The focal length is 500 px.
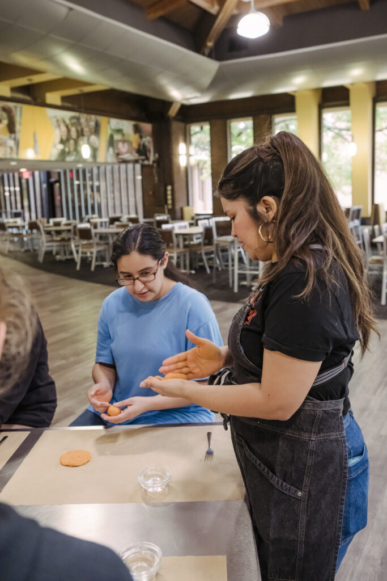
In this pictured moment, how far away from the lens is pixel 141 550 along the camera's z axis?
896mm

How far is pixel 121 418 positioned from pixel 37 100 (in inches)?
411

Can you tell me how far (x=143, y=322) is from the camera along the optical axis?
186 centimetres

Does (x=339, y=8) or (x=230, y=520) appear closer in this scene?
(x=230, y=520)

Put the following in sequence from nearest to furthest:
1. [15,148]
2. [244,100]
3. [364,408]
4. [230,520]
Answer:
1. [230,520]
2. [364,408]
3. [15,148]
4. [244,100]

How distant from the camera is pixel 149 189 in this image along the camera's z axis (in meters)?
13.7

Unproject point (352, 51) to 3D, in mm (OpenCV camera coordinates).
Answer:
(2193, -3282, 6840)

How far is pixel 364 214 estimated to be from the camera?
442 inches

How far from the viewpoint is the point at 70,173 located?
1638 centimetres

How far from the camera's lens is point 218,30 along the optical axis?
766cm

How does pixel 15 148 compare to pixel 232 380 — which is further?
pixel 15 148

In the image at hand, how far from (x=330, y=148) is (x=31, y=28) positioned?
27.1 ft

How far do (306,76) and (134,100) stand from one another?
6206 mm

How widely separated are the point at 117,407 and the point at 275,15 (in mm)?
7703

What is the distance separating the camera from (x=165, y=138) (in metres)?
12.9

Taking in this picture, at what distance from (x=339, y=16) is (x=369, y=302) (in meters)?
7.43

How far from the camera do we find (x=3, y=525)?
0.48 m

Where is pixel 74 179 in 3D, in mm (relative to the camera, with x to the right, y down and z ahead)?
(-3898, -3629, 16266)

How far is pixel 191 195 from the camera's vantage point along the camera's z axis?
44.9ft

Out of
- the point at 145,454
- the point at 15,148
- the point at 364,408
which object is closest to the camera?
the point at 145,454

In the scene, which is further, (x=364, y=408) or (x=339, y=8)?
(x=339, y=8)

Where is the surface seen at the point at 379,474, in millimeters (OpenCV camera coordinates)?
(935, 922, 2498)

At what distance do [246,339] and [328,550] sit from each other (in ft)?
1.59
